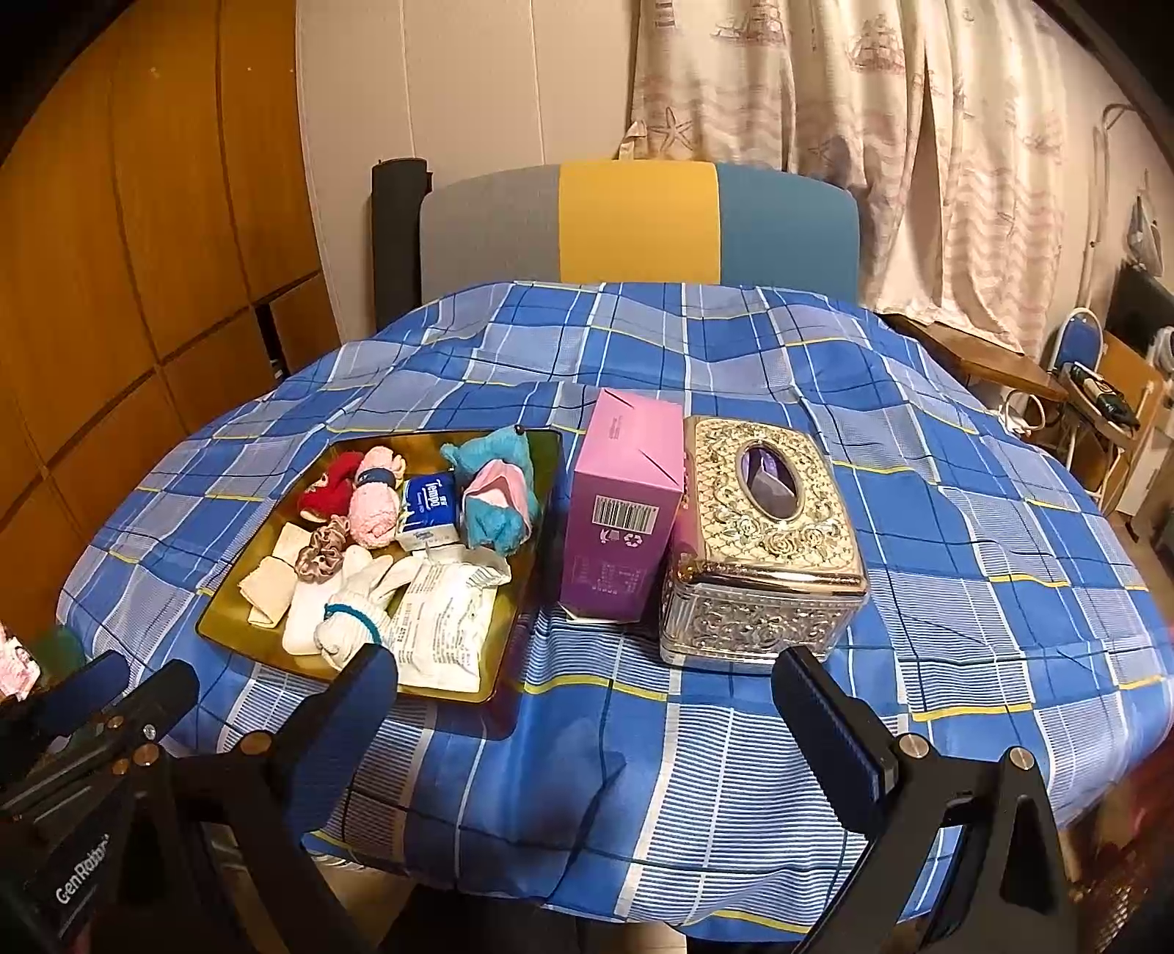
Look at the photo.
breadth of the purple carton = 0.056 meters
the purple carton estimated length = 0.149 meters
farther target (the purple carton, the chair) = the chair
farther one between the tray and the ornate metal tissue box = the tray
Euclidean distance the chair at (639, 221) to the purple carton at (624, 507) = 0.924 meters
